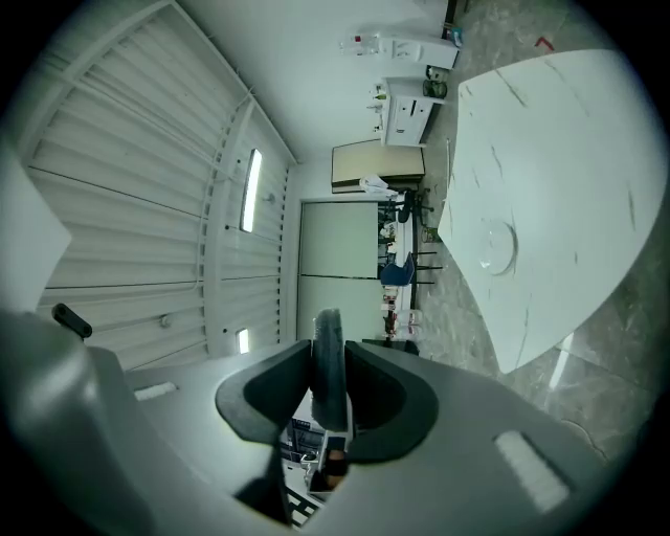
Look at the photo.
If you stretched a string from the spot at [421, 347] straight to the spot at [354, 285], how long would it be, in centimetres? 187.1 centimetres
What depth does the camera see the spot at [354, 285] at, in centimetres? 356.7 centimetres
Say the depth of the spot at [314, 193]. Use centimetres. 353.6 centimetres
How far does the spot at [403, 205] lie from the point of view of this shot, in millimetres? 2582 millimetres
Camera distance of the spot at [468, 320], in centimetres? 134.6 centimetres
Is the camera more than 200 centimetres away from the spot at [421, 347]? yes
